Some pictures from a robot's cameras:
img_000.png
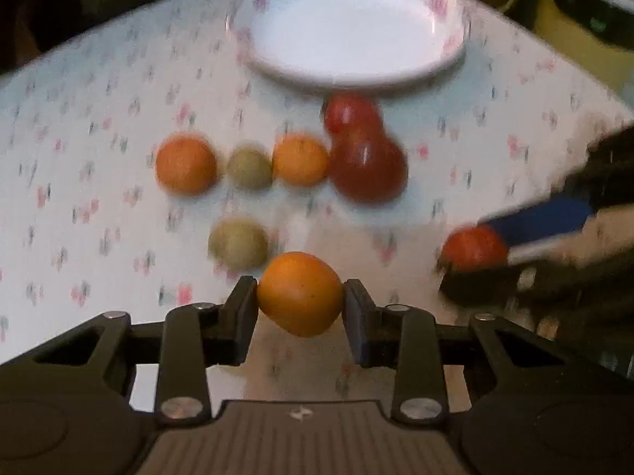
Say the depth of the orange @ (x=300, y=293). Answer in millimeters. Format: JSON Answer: {"estimate_mm": 140}
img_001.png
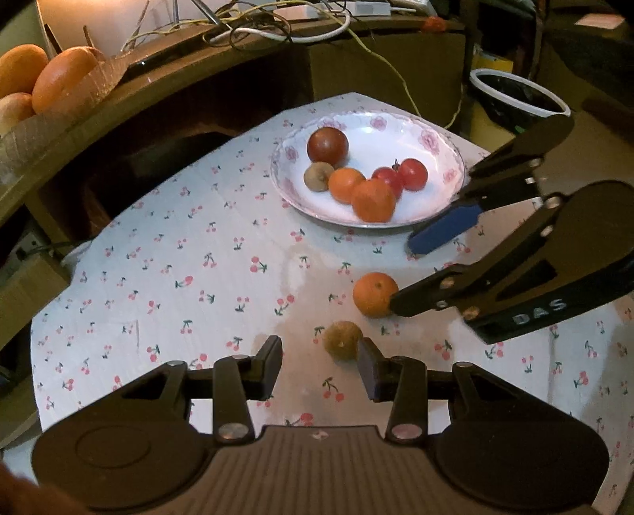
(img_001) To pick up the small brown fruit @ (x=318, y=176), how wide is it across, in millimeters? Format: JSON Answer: {"estimate_mm": 22}
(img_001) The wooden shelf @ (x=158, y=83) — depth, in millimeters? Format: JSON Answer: {"estimate_mm": 224}
